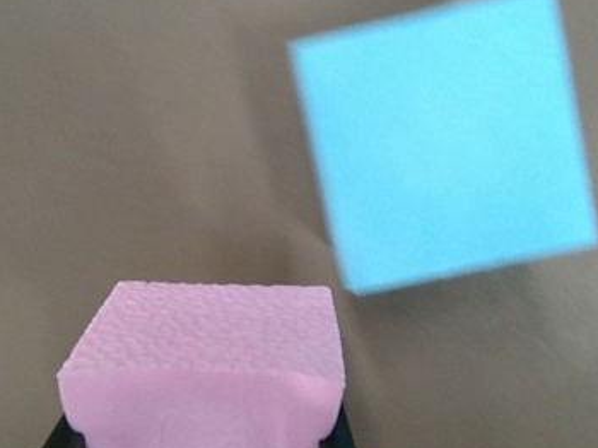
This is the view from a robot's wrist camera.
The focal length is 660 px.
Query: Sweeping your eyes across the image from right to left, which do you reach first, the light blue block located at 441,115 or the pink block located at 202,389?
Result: The light blue block.
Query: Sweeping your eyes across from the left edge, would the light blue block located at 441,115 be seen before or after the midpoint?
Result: After.
